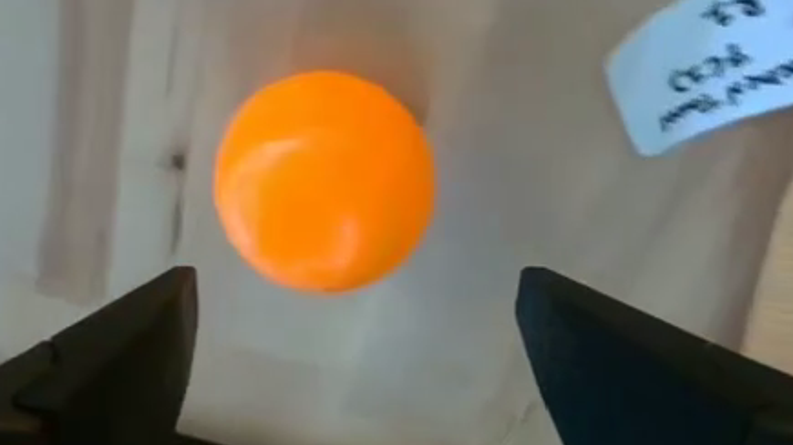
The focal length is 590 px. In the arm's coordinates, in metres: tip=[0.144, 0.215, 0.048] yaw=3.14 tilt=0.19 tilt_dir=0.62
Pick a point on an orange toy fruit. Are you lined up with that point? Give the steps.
Orange toy fruit: at (323, 190)
Spot straight below the gripper: (379, 241)
Error right in the picture ≈ -0.012 m
Error up in the picture ≈ 0.012 m
Picture right, in the arm's axes = (cos(yaw), sin(yaw)) = (cos(3.14), sin(3.14)) = (-1.000, 0.002)
Picture up, in the arm's axes = (-sin(yaw), cos(yaw)) = (-0.002, -1.000)
Move = error right × picture right + error up × picture up = -0.012 × (-1.000, 0.002) + 0.012 × (-0.002, -1.000) = (0.012, -0.012) m
New position = tip + move = (0.144, 0.215) + (0.012, -0.012) = (0.156, 0.203) m
Distance to move = √(0.012² + (-0.012)²) = 0.017 m
Lined up (within 0.02 m)? 0.017 < 0.02, so yes
